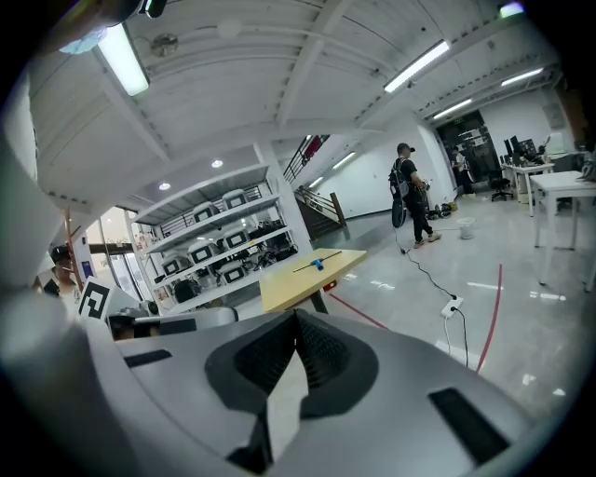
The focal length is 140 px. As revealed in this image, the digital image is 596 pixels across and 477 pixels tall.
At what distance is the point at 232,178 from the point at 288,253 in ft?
4.121

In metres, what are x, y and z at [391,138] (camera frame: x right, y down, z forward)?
(2.790, -3.026, 3.101)

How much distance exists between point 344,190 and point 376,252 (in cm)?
396.0

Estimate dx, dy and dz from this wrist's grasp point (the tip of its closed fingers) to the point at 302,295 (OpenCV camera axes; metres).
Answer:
(0.035, 0.193, 0.512)

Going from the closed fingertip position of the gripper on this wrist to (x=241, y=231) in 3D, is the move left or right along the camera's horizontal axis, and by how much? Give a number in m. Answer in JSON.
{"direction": "left", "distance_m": 0.679}

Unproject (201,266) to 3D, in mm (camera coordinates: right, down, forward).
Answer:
(-1067, 283, 1412)

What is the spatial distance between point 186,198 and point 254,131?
1.594 m

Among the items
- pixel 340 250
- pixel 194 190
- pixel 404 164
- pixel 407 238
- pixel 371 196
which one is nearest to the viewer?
pixel 340 250

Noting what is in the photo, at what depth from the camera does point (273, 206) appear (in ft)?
7.268

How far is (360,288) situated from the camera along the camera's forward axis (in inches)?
64.00

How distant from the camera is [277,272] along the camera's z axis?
1089 millimetres

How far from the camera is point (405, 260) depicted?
1.747 metres

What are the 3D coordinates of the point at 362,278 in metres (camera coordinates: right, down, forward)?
(0.941, 0.511, 1.849)

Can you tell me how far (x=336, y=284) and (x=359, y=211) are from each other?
4.304m

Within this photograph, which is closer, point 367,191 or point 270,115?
point 270,115

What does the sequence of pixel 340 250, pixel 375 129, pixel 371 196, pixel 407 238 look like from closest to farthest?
1. pixel 340 250
2. pixel 407 238
3. pixel 375 129
4. pixel 371 196

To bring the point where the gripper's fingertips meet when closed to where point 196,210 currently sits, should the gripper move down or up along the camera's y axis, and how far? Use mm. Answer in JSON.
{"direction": "up", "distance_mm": 444}

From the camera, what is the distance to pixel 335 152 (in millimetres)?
4194

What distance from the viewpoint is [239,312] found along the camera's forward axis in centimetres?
178.4

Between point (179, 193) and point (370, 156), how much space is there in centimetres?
522.2

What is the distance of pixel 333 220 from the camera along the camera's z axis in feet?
16.734

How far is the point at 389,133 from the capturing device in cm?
307.4

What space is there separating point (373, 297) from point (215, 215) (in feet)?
6.444

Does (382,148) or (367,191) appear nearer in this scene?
(382,148)

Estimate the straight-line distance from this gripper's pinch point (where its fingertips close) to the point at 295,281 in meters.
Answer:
0.684

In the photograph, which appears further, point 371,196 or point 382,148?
point 371,196

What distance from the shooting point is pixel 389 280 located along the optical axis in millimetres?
1503
